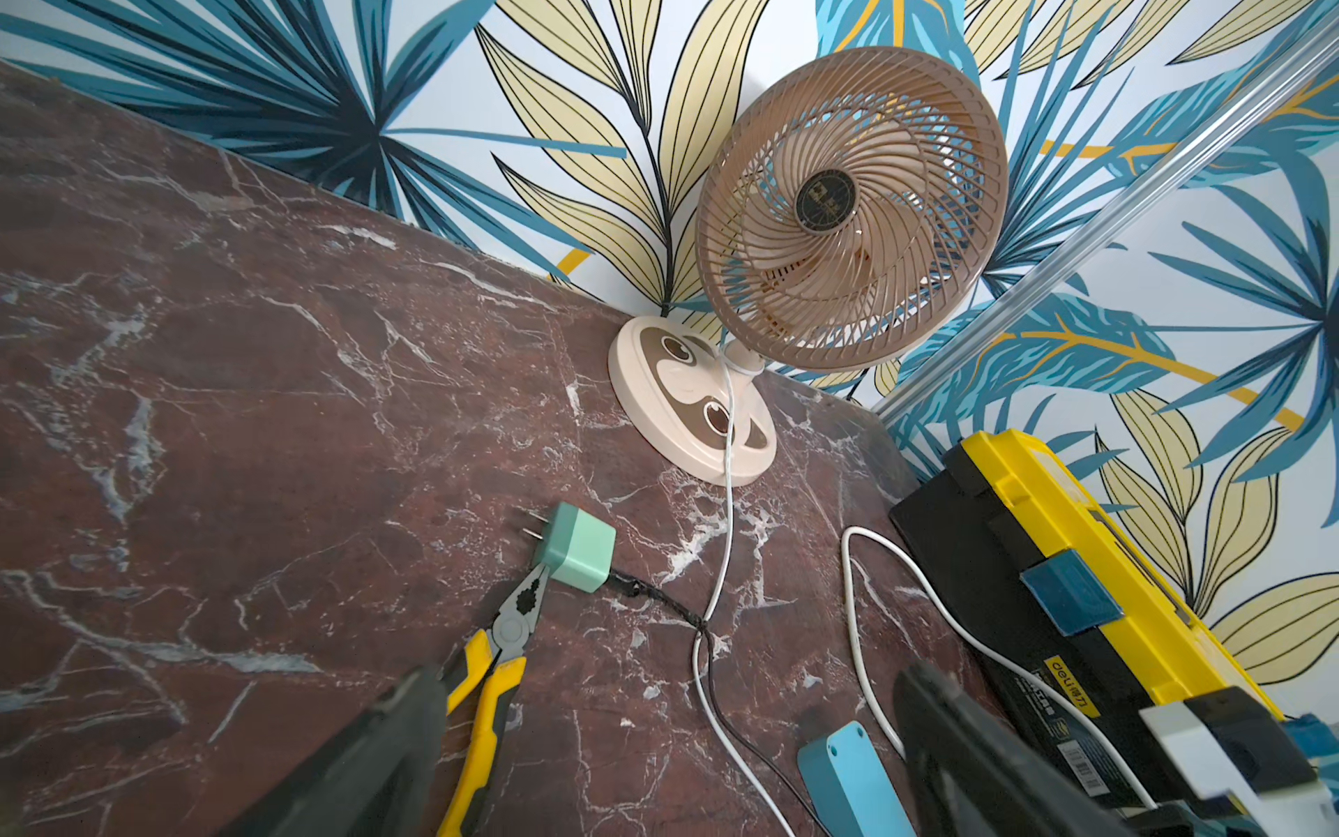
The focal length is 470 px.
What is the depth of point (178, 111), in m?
0.372
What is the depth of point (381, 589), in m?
0.250
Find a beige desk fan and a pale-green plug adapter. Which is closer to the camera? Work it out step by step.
Beige desk fan: pixel (858, 176), depth ≈ 36.0 cm
Pale-green plug adapter: pixel (574, 547), depth ≈ 30.0 cm
Comparison: 30.0 < 36.0
Answer: pale-green plug adapter
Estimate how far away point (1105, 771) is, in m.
0.452
